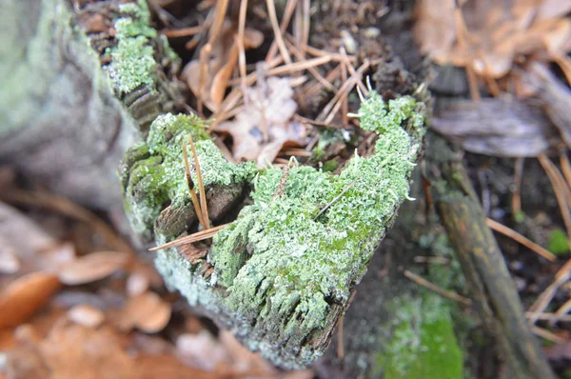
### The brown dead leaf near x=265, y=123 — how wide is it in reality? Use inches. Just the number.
1.7

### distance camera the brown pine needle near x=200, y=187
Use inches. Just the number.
9.2

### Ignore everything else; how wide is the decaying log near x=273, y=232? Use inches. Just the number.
4.3

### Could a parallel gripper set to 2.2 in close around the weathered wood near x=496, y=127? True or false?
true

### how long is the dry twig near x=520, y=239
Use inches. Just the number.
2.0

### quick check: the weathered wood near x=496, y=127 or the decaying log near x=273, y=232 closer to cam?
decaying log

